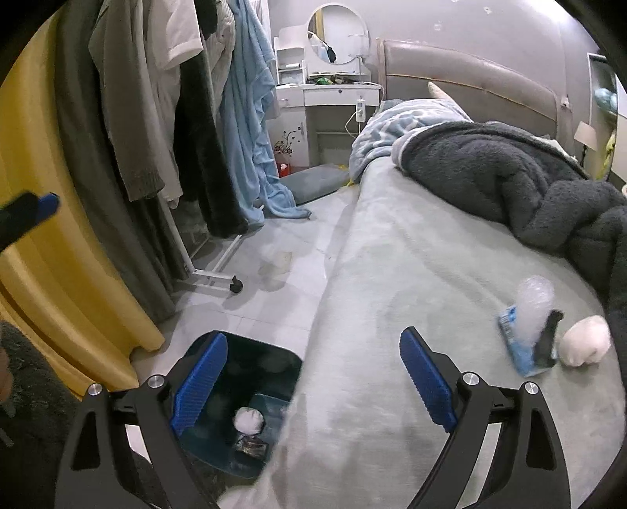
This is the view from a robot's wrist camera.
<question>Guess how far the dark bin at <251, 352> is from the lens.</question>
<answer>It's 40.8 centimetres away.</answer>
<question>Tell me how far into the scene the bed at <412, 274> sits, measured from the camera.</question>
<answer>I'd estimate 25.2 centimetres.</answer>
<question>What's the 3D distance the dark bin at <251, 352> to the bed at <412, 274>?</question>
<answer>Just about 31.0 centimetres.</answer>
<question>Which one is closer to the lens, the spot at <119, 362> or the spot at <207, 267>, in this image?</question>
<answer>The closer one is the spot at <119, 362>.</answer>
